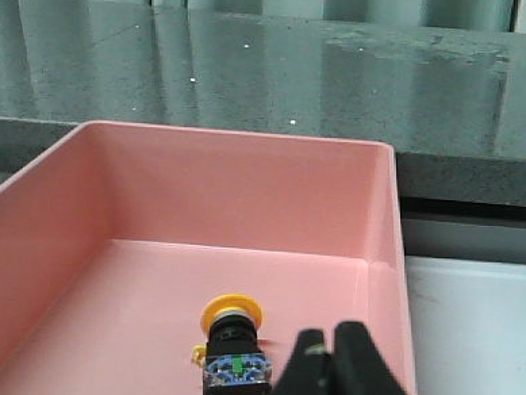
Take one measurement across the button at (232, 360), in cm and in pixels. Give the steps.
True size ~ 3.7 cm
Edges: (200, 366), (265, 355)
Size in the image = sqrt((265 - 200)**2 + (366 - 355)**2) = 66 px
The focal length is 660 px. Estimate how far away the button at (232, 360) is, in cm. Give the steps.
Depth = focal length * true size / size in the image = 660 * 3.7 / 66 = 37.0 cm
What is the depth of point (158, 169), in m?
0.525
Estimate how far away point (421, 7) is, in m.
1.082
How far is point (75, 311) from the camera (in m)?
0.454
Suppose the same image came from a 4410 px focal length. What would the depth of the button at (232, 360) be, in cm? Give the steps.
Depth = focal length * true size / size in the image = 4410 * 3.7 / 66 = 247.2 cm
